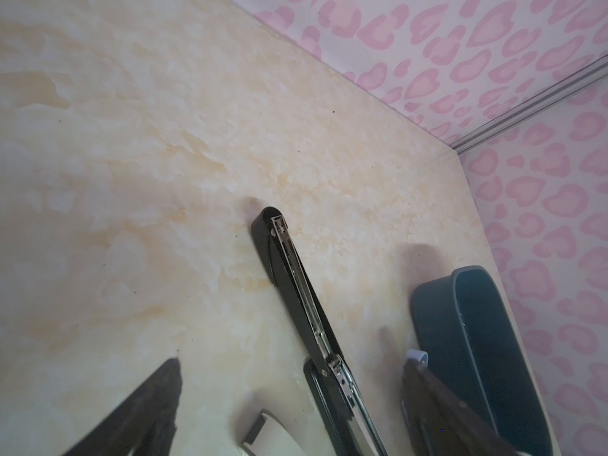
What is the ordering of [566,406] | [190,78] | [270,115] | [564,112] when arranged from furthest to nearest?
[564,112] > [566,406] > [270,115] > [190,78]

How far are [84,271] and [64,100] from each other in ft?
0.40

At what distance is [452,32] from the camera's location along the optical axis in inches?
18.57

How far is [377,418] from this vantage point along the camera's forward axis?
0.896ft

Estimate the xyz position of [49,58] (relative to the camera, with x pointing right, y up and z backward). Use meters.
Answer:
(-0.193, 0.121, -0.181)

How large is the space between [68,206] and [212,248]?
3.95 inches

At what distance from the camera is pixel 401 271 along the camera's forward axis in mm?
388

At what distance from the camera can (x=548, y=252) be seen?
2.090ft

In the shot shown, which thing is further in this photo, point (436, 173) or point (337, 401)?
point (436, 173)

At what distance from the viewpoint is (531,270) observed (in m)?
0.66

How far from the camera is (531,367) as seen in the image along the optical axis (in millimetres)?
640

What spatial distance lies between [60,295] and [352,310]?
0.849 ft

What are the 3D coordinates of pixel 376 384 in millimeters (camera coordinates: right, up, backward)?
(79, -162, -287)

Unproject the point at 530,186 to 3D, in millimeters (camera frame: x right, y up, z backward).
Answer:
(564, 97, -673)

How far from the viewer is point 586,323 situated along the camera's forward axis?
0.58 meters

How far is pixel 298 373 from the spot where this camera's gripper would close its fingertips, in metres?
0.16

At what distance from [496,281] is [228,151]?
666 millimetres

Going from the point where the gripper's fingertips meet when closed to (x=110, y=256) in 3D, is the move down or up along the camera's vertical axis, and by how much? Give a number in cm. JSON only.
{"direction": "up", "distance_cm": 3.2}

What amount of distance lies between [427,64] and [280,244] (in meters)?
0.51

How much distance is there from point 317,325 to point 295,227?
0.10 meters

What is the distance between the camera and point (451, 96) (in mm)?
612

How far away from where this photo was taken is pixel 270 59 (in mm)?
351

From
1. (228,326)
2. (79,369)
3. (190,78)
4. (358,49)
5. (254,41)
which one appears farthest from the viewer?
(358,49)

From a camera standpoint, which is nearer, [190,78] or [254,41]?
[190,78]

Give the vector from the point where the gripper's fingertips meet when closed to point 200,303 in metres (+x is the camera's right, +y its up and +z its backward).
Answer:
(-0.075, -0.005, -0.103)

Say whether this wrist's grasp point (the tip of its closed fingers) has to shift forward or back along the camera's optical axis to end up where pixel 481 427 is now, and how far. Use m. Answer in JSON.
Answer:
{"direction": "back", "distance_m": 0.029}
